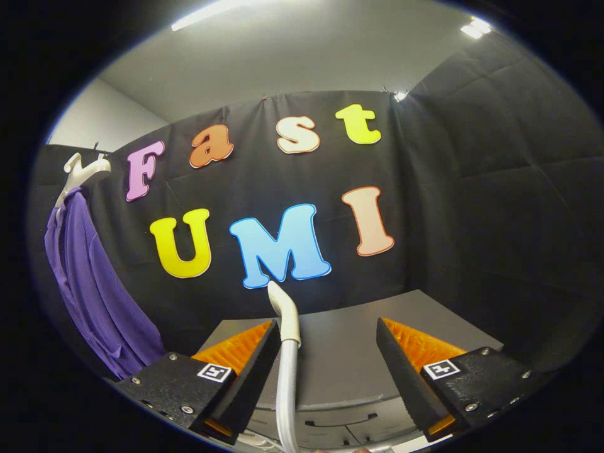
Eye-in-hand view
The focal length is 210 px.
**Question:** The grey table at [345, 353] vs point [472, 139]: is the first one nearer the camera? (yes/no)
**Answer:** yes

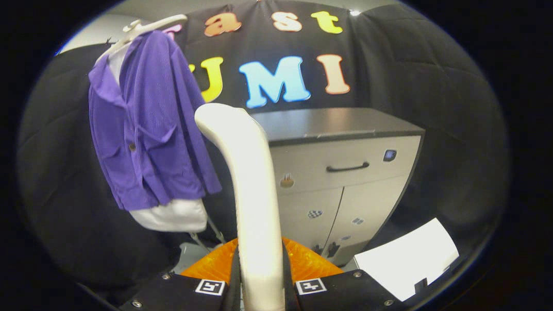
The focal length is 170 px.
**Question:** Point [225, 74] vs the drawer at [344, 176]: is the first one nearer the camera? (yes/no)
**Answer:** no

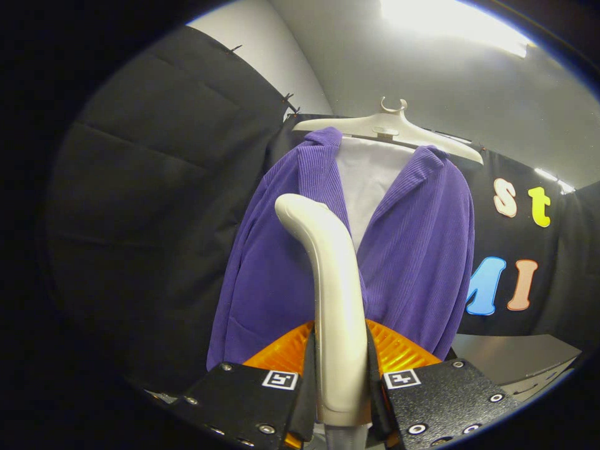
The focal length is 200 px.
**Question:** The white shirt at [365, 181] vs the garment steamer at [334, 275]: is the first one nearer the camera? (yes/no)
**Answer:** no

